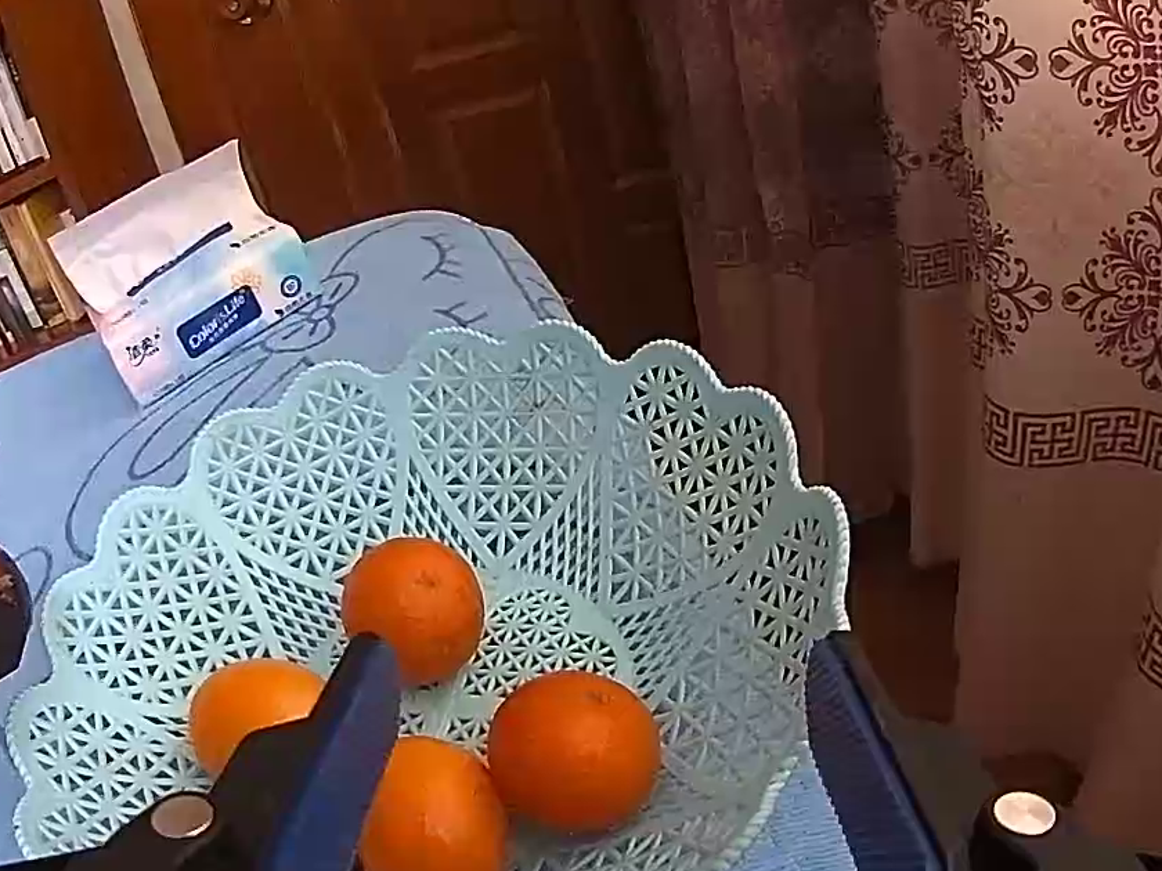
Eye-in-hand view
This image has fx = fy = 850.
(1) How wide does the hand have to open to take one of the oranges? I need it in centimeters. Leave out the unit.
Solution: 3.9
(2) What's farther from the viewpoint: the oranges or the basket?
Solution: basket
